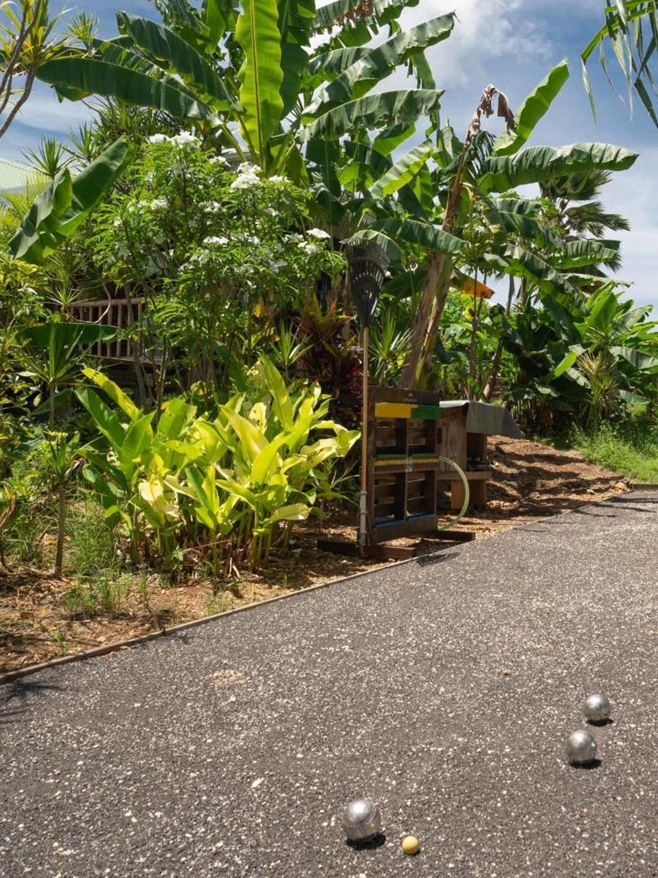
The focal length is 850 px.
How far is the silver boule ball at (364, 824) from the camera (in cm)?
190.6
